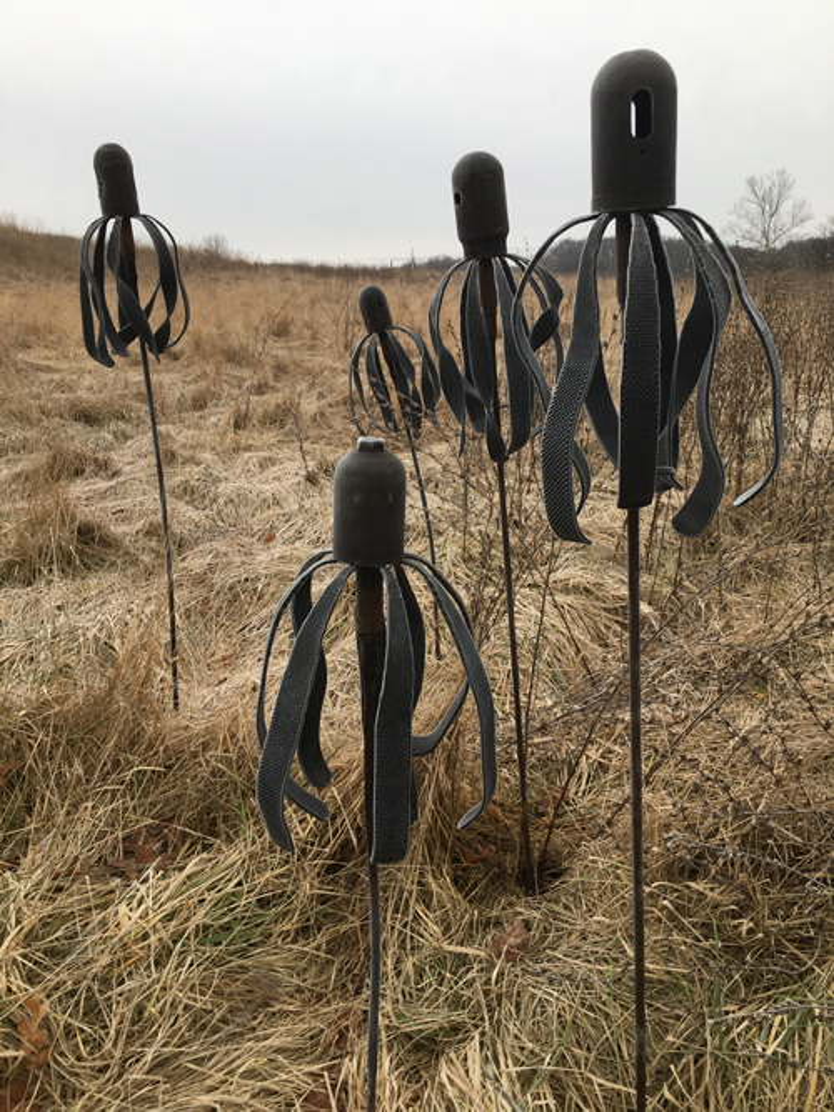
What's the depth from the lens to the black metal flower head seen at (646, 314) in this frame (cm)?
92.5 centimeters.
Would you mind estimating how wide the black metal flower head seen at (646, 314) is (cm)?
25.3 centimeters.
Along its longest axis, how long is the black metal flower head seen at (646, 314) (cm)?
47.0 centimeters.
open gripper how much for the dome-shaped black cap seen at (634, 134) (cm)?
8.8 centimeters.
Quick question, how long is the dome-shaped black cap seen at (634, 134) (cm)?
16.6 centimeters.
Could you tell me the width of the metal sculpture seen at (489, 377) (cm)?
18.9 centimeters.
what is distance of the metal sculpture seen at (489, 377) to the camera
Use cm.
152.3 centimeters.
